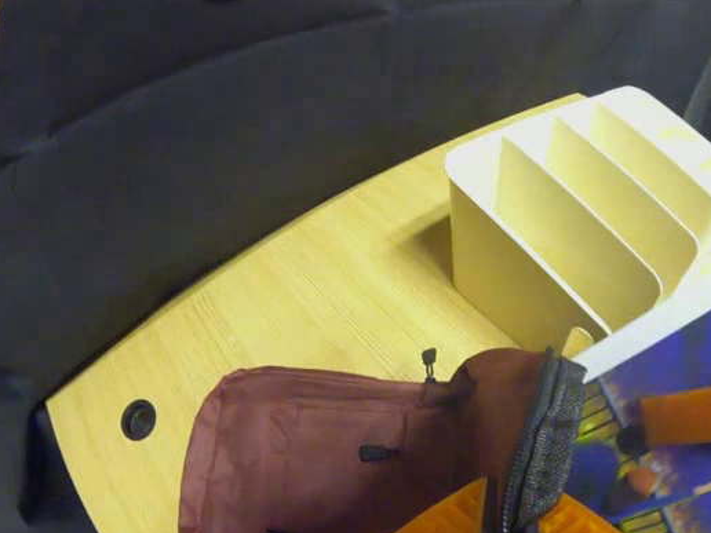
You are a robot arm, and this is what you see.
The depth at the spot at pixel (277,218) is 57.5 centimeters.
The image puts the light wooden table near (283,281) at a depth of 55.2 centimeters.
The distance separating the light wooden table near (283,281) and the spot at pixel (277,218) is roughly 9.5 centimeters.
The distance from the camera to the cream bookshelf near (586,211) comes out to 36.0 centimeters.
The maroon schoolbag near (321,459) appears at a camera distance of 31.3 centimeters.
The 3D distance between the cream bookshelf near (586,211) and the maroon schoolbag near (321,459) comes to 33.4 centimeters.
Seen from the camera, the spot at pixel (516,339) lies at a depth of 43.4 centimeters.
